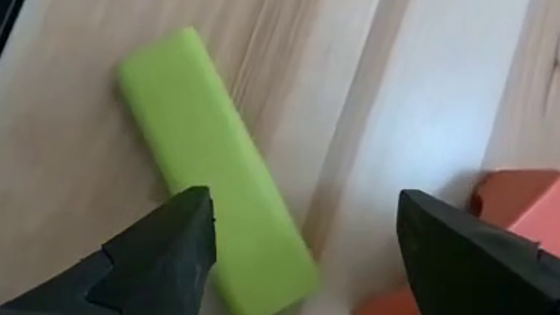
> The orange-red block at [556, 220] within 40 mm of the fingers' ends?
Nope.
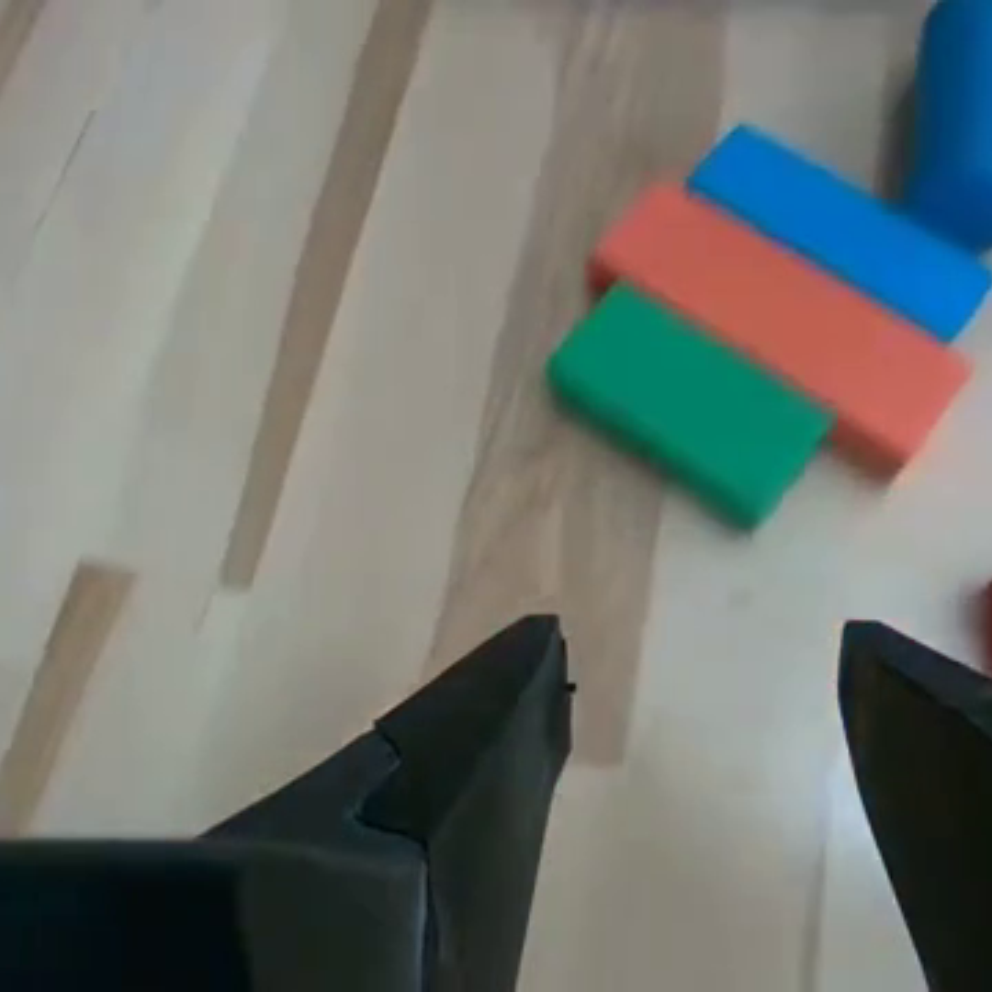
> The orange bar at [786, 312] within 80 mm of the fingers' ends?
Nope.
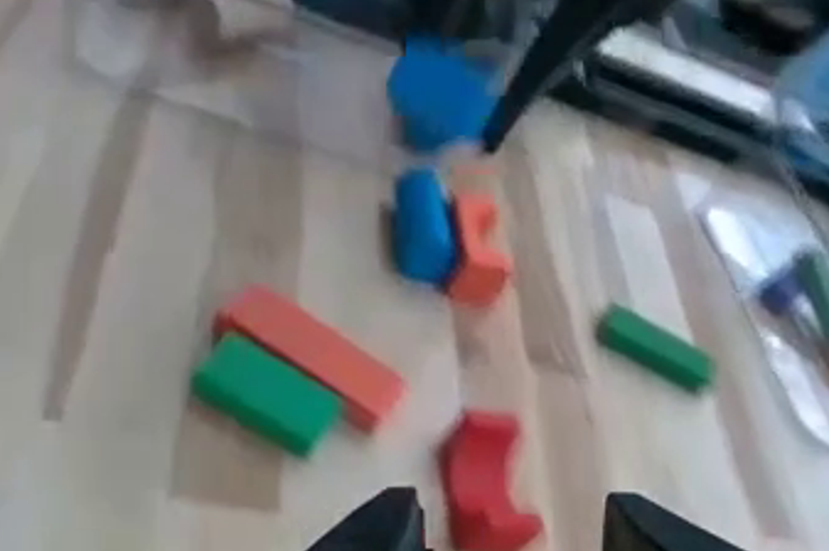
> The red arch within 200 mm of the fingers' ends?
Nope.
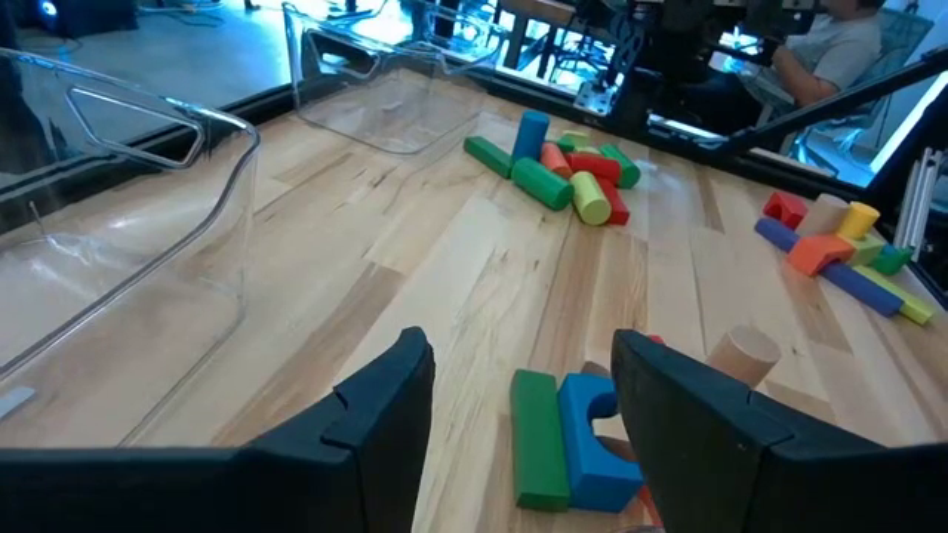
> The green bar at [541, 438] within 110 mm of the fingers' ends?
Nope.
